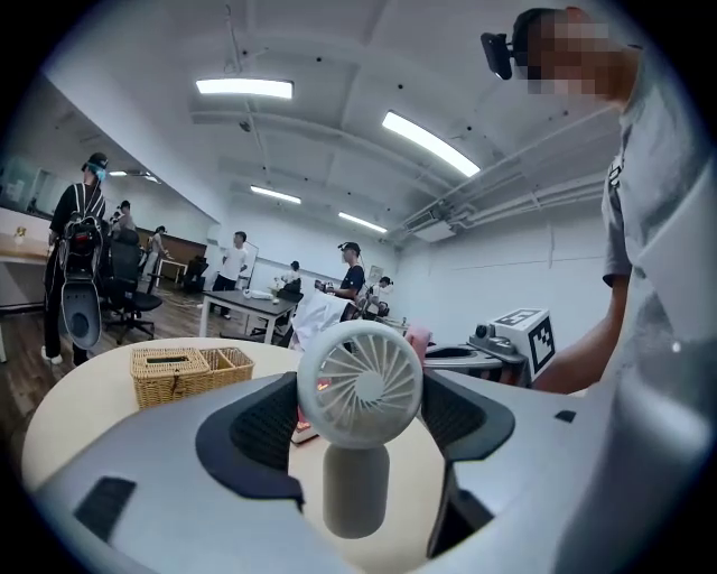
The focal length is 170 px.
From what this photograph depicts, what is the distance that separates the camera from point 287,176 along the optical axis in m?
3.439

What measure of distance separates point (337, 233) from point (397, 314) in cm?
302.0

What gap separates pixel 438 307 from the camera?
135.64 inches

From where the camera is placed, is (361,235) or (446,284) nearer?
(446,284)

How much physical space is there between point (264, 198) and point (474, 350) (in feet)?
18.835

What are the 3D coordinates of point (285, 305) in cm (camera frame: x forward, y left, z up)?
(205.3, 92.1, -18.7)

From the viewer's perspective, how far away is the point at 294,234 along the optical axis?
15.366 ft

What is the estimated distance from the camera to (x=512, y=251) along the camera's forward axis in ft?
6.903

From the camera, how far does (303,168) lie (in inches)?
126.04

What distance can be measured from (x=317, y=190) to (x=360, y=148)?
1794 millimetres

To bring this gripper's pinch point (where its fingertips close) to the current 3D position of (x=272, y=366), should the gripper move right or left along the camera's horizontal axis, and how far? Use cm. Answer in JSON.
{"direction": "left", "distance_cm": 35.0}

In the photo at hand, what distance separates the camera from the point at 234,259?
2.897m

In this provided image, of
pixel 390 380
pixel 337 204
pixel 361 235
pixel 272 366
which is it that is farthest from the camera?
pixel 361 235

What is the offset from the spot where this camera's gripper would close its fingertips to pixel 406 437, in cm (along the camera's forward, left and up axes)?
(27.4, -13.1, -36.6)

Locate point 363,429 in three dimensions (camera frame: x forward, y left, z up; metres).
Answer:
(0.072, -0.003, -0.071)

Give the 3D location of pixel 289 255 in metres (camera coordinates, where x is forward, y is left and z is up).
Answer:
(4.672, 1.973, 1.041)

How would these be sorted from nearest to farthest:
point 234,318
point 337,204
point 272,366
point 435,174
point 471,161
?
1. point 272,366
2. point 471,161
3. point 435,174
4. point 234,318
5. point 337,204

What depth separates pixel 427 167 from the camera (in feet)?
8.013

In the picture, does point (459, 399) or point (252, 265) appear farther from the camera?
point (252, 265)

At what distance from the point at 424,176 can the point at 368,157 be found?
107.8 cm

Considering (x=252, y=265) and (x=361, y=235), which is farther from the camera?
(x=361, y=235)

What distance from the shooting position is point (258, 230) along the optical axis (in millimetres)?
4420

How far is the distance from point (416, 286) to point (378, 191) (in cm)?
256.7

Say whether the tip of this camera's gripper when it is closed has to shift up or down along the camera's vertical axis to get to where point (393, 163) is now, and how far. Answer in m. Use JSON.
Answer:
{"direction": "up", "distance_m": 2.341}

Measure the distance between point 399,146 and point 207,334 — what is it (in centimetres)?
422.6

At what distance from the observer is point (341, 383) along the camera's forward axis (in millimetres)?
76

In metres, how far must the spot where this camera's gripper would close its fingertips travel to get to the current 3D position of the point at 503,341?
0.183
